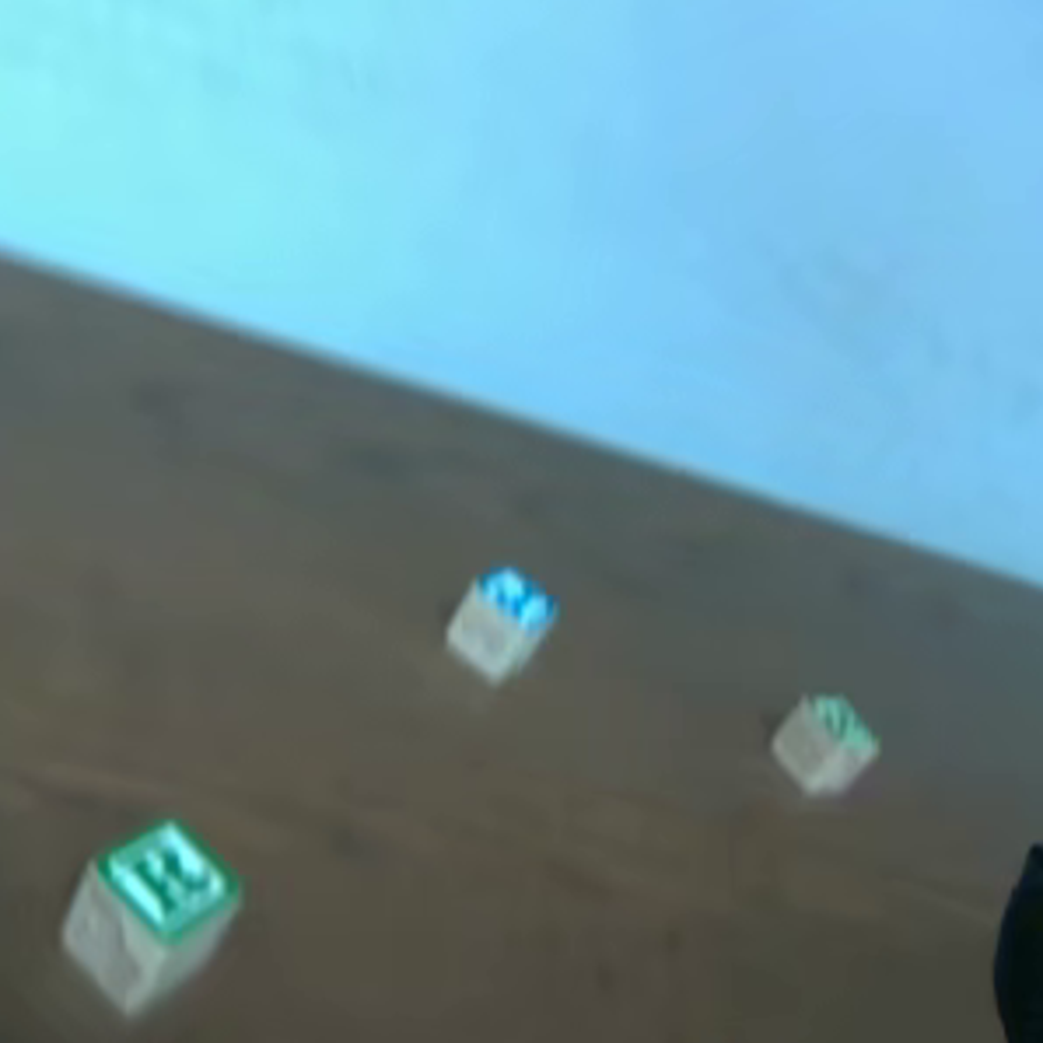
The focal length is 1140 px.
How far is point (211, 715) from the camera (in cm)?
38.8
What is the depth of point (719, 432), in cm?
75.5
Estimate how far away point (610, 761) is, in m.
0.465
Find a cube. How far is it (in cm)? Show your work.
Location: (162, 897)
Endpoints: (89, 973), (207, 854)
Apparent span = √((207 − 89)² + (973 − 854)²) = 168 px
Physical span ≈ 4.2 cm
Depth = focal length × physical span / apparent span = 1140 × 4.2 / 168 = 28.5 cm
